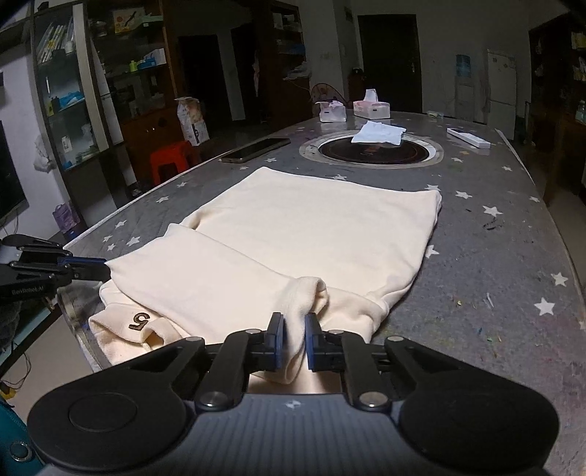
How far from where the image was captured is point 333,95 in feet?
12.321

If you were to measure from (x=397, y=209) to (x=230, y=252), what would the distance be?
190mm

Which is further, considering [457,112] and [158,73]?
[457,112]

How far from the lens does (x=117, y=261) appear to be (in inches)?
9.78

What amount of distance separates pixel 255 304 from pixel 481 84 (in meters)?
5.023

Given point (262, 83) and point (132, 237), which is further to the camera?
point (262, 83)

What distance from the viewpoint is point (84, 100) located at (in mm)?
1118

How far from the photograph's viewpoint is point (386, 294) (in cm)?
19.2

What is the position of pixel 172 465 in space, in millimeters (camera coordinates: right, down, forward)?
(-21, 38, 34)

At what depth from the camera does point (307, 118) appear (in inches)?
157.19

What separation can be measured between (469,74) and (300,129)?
4.463 meters

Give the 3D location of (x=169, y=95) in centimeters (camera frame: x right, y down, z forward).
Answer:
(-115.3, -147.0, 203.5)

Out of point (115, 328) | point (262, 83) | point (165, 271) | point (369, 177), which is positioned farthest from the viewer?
point (262, 83)

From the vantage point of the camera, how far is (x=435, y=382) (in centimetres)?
5.7

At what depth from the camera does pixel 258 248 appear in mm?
270

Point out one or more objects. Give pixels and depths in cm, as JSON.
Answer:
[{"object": "round inset hob", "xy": [370, 148], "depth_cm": 54.5}, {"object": "phone", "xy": [256, 149], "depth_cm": 58.1}, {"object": "remote", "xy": [467, 137], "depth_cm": 54.1}, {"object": "grey star-patterned table", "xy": [494, 275], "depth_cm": 20.0}, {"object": "cream garment", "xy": [293, 227], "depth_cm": 29.3}]

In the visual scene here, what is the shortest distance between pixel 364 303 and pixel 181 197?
1.259 feet

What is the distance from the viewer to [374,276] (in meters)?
0.214
